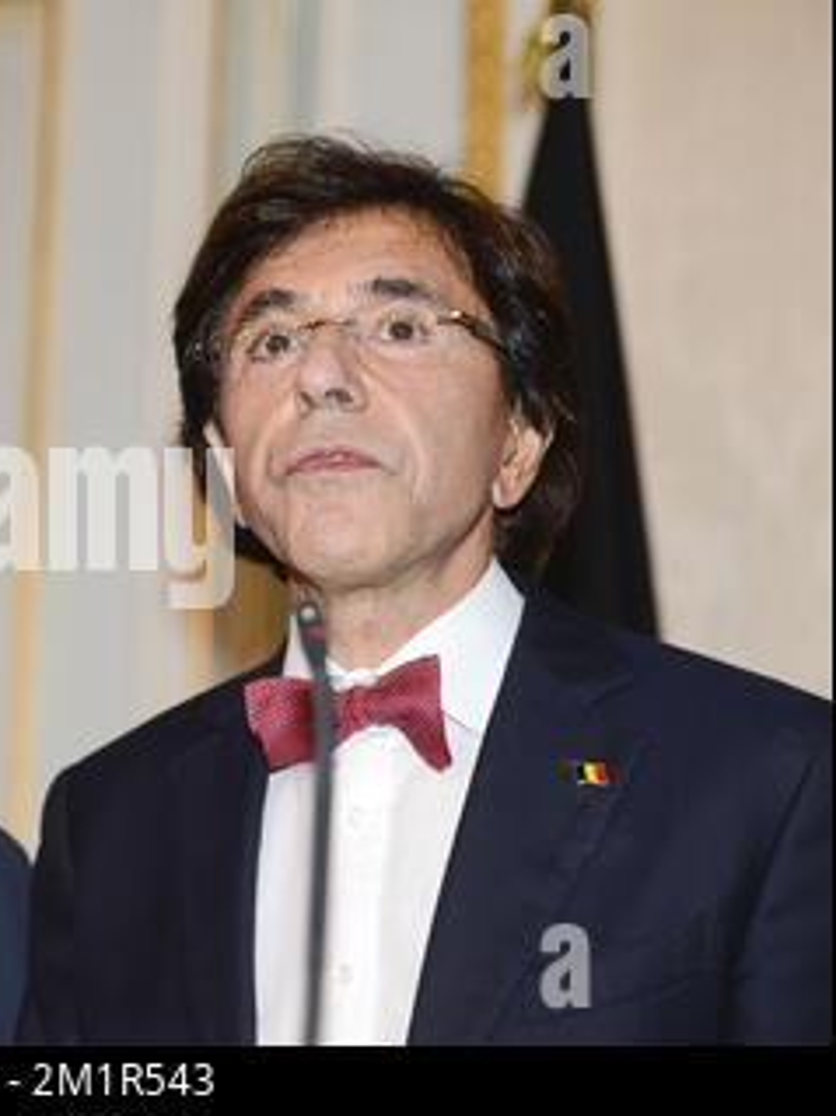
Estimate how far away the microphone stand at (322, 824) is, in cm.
243.2
